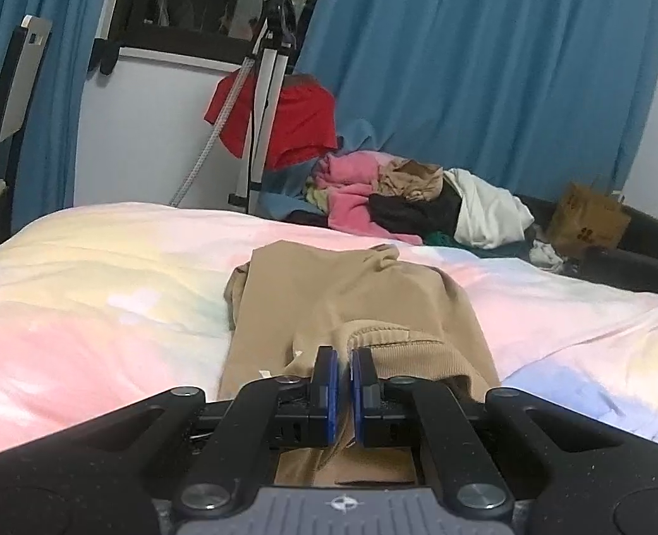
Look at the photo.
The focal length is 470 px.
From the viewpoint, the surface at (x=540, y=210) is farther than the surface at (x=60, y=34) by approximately 2.1 feet.
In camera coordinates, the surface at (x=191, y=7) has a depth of 5.3 feet.
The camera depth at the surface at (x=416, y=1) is 5.1 feet.
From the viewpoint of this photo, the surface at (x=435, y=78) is 5.6 feet away.
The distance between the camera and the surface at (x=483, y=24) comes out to 5.3 feet.
